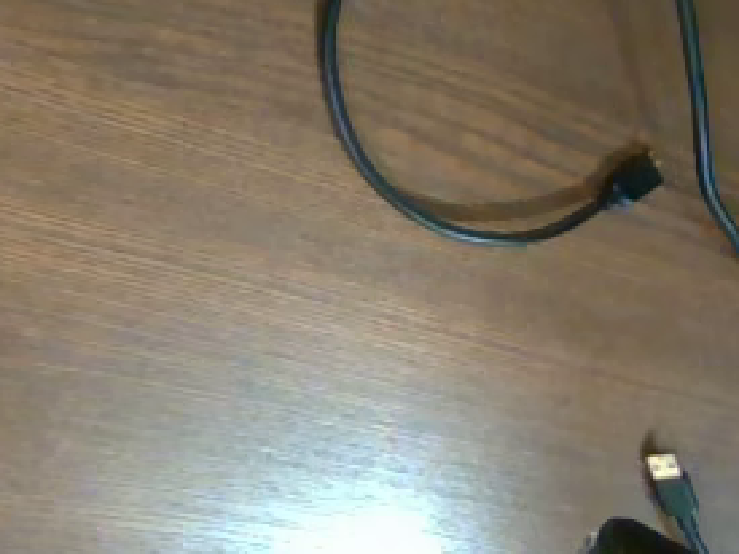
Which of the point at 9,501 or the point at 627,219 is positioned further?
the point at 627,219

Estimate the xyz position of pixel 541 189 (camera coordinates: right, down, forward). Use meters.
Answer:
(0.070, -0.037, 0.390)

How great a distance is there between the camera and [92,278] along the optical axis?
310mm

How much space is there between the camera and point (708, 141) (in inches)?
16.67

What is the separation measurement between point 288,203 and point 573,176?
13.0cm

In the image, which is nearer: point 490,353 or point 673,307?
point 490,353

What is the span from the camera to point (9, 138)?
0.944 feet

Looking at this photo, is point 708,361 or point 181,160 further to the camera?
point 708,361

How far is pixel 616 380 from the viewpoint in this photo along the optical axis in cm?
42.7

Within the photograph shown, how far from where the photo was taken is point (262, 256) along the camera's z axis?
0.339 meters

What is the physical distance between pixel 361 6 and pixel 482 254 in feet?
0.377

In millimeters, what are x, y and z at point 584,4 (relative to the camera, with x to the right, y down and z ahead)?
(86, -113, 383)

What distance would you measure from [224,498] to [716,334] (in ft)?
0.803

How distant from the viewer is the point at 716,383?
0.454 metres

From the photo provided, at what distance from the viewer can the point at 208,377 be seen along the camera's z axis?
1.110 ft

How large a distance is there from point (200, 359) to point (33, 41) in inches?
5.28

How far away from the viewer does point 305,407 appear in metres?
0.359

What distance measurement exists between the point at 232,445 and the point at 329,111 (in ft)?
0.450

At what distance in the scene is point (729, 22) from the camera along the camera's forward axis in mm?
418

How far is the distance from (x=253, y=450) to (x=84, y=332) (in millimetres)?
86

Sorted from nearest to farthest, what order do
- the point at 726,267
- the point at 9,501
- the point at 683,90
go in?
the point at 9,501
the point at 683,90
the point at 726,267

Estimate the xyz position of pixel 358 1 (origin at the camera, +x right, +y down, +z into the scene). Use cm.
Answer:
(-0.5, -10.6, 33.8)

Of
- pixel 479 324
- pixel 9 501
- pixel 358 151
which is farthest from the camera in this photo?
pixel 479 324
